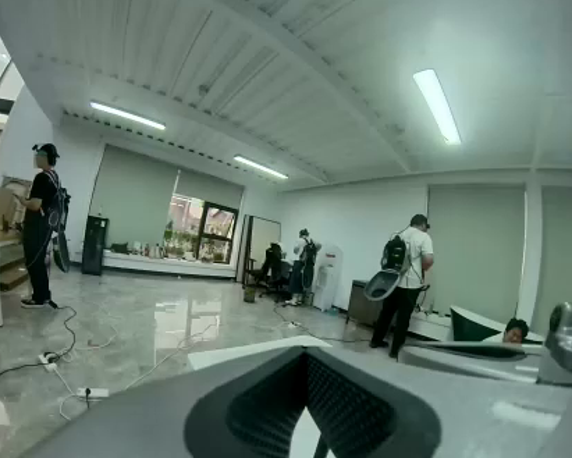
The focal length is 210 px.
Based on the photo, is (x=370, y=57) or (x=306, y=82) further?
(x=306, y=82)

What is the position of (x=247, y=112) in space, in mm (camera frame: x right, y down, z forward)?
(-530, -1570, 2632)

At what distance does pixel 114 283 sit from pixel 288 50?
3.75 m

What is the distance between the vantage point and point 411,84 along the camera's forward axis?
1.56m

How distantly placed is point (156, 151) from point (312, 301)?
4.33 metres

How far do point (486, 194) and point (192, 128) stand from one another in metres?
4.60

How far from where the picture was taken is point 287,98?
2.24 meters

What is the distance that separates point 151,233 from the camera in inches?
154.59

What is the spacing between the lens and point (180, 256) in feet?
14.38

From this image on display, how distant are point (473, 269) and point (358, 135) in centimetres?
244.4

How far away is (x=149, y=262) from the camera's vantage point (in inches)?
148.26

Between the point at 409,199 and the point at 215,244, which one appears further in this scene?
the point at 215,244

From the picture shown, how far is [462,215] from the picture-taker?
2.44 meters

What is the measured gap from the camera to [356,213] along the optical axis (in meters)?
3.72

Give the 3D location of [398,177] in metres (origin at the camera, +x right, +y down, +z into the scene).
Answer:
(1.875, -0.889, 3.213)

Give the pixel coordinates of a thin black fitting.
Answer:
(319,457)

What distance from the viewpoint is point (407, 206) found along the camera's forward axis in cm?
303.7

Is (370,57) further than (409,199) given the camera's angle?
No
